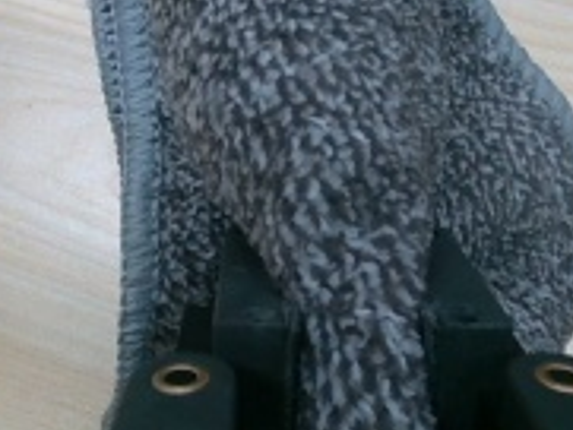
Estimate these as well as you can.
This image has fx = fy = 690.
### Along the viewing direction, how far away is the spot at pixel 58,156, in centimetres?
It's roughly 21.4 centimetres from the lens.

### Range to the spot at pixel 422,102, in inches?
It's about 3.5 inches away.

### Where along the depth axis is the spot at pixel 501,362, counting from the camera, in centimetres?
Close to 7.6 centimetres.

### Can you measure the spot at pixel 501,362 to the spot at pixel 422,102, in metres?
About 0.034 metres apart.

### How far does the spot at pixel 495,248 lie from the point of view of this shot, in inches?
Looks like 4.7 inches.

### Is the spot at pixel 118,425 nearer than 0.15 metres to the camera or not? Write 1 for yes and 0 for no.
1

